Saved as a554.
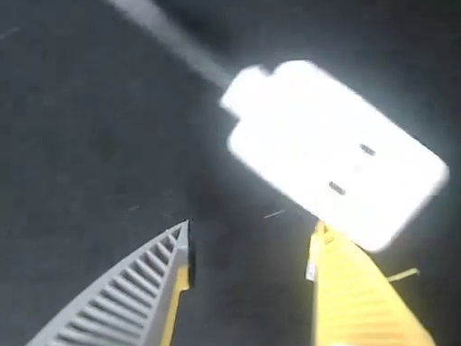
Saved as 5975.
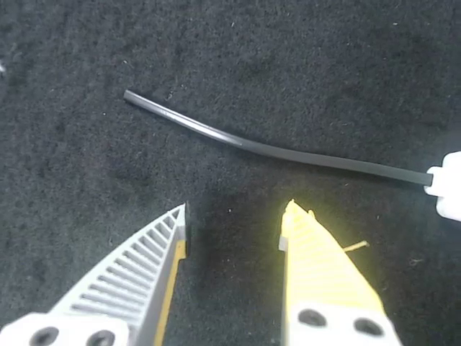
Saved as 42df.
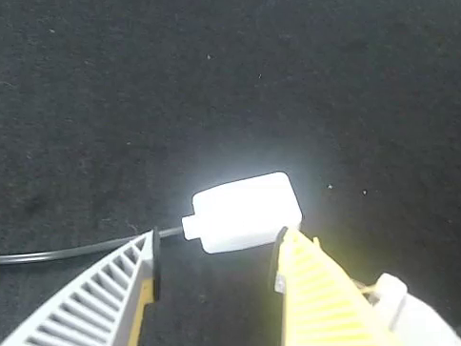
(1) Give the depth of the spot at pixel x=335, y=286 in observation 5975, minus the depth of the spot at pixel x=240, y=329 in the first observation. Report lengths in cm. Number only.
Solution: -5.7
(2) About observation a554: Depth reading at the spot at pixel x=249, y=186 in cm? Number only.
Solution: 12.8
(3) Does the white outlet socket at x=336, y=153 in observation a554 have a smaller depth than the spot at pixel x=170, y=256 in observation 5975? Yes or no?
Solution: No.
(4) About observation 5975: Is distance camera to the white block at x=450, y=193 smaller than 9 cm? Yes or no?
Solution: No.
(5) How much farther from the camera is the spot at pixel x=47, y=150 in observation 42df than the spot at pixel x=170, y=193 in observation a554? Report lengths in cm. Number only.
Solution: 11.6
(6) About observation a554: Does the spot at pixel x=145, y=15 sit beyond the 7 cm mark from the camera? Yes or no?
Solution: Yes.
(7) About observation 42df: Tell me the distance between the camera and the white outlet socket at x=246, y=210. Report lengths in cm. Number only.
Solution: 20.8
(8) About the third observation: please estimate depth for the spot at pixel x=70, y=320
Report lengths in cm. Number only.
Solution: 8.6
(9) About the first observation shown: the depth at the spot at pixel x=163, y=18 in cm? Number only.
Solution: 11.8
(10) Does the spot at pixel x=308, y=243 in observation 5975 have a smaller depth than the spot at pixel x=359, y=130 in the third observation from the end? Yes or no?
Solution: Yes.
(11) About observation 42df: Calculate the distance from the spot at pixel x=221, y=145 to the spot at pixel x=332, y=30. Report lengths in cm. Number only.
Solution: 12.8
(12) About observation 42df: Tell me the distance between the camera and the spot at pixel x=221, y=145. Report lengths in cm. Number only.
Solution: 25.3
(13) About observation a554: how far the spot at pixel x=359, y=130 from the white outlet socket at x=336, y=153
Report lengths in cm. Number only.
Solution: 0.9
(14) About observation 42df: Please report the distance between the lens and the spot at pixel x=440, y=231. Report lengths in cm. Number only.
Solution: 22.9
